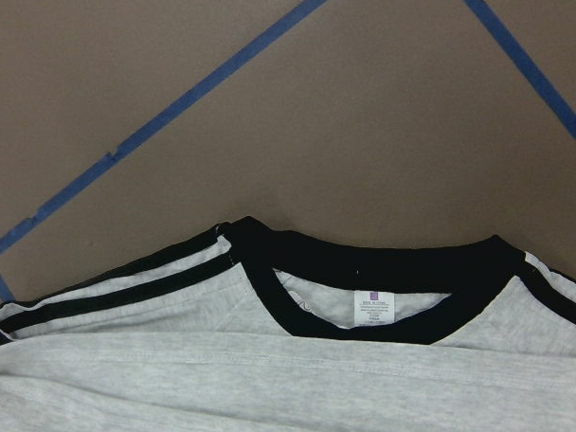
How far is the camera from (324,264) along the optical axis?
291mm

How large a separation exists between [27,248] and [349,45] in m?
0.277

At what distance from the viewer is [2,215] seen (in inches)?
13.17

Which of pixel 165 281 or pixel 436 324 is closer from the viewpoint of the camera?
pixel 436 324

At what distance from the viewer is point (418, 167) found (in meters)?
0.287

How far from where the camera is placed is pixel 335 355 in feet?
0.944

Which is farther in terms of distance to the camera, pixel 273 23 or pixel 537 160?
pixel 273 23

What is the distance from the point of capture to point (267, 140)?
0.303m

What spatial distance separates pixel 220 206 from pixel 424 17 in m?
0.188

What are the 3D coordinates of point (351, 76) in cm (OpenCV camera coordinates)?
(4.3, -9.5, 29.7)

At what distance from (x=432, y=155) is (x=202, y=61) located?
0.565ft

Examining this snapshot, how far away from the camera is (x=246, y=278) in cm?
30.1

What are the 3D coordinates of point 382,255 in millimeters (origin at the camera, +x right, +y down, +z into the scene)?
(61, 26, 284)

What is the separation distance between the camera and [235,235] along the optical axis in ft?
0.996

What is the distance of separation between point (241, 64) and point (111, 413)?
26.4 centimetres

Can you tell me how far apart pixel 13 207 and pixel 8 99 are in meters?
0.084

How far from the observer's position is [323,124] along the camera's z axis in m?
0.298

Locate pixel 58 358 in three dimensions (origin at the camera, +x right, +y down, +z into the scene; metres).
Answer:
(-0.168, 0.104, 0.322)

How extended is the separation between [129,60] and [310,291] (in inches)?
8.31

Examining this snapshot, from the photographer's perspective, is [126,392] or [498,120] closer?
[498,120]

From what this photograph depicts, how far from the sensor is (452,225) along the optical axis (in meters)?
0.282
